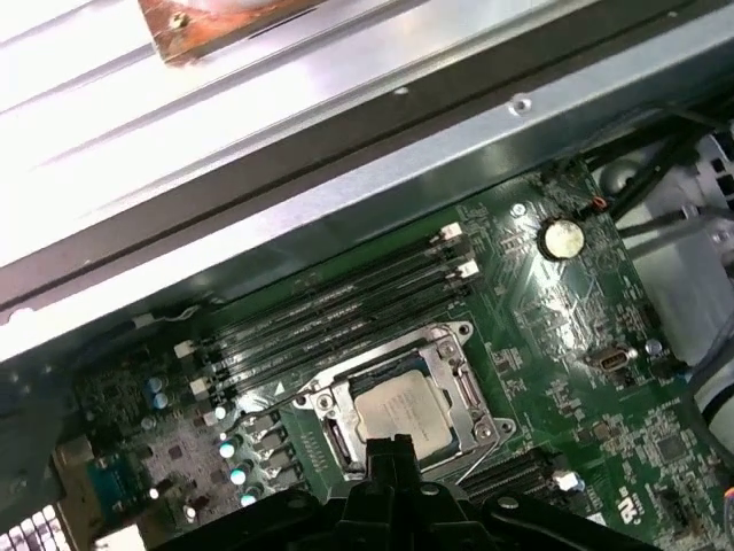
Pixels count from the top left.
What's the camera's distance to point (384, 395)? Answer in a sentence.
Seen from the camera, point (384, 395) lies at a depth of 0.23 meters.
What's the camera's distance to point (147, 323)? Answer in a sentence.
Seen from the camera, point (147, 323) lies at a depth of 0.21 meters.
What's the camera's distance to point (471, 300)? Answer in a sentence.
Seen from the camera, point (471, 300) lies at a depth of 0.24 meters.
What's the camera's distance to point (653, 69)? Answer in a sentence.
Seen from the camera, point (653, 69) lies at a depth of 0.09 meters.
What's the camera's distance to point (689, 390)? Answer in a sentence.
Seen from the camera, point (689, 390) lies at a depth of 0.21 meters.
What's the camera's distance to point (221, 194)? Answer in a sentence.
Seen from the camera, point (221, 194) lies at a depth of 0.09 meters.
